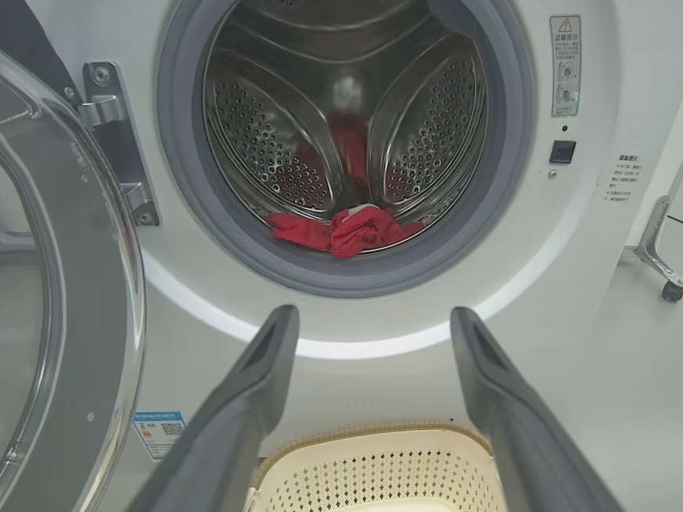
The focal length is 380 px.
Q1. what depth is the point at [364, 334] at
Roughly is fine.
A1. 431 mm.

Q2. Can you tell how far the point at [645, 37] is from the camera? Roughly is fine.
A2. 262 mm.

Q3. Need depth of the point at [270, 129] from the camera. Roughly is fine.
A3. 664 mm.

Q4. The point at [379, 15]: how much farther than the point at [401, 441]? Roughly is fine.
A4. 73 mm.

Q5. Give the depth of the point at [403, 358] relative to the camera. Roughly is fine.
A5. 429 mm.

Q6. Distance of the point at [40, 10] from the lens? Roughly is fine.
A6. 264 mm.

